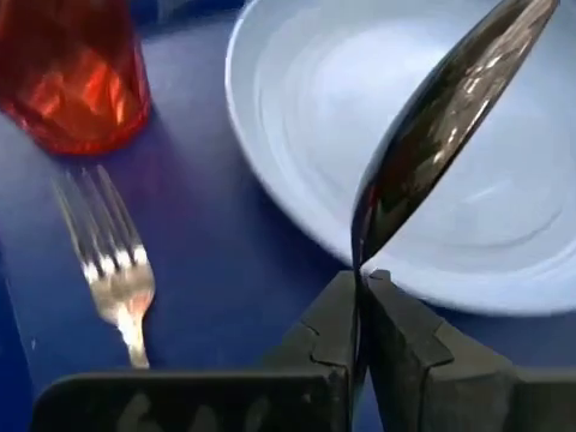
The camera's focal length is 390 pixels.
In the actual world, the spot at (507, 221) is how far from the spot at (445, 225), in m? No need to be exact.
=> They're about 0.04 meters apart.
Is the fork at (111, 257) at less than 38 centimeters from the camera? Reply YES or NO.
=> YES
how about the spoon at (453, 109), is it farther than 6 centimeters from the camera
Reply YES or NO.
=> YES
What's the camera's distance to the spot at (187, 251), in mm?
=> Around 190 millimeters.
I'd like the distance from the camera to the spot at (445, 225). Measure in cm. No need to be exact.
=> It's about 20 centimeters away.
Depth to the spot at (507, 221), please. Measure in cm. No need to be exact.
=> 20 centimeters or so.
